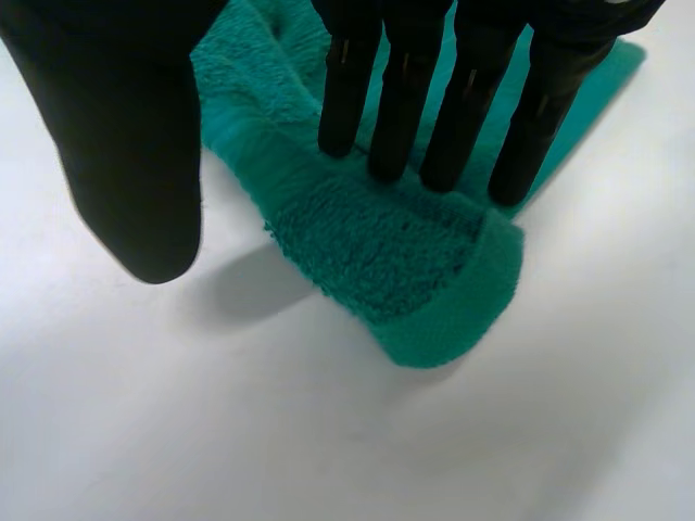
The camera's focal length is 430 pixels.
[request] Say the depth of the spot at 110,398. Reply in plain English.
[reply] The distance from the camera to the spot at 110,398 is 13.1 cm.
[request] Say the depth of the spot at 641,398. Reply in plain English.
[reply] The distance from the camera to the spot at 641,398 is 16.4 cm.
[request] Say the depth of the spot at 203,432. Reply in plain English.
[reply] The distance from the camera to the spot at 203,432 is 13.0 cm.
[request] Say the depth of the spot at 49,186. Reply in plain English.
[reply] The distance from the camera to the spot at 49,186 is 15.2 cm.
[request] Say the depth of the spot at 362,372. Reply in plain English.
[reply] The distance from the camera to the spot at 362,372 is 14.4 cm.
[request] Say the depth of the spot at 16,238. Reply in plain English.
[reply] The distance from the camera to the spot at 16,238 is 14.5 cm.
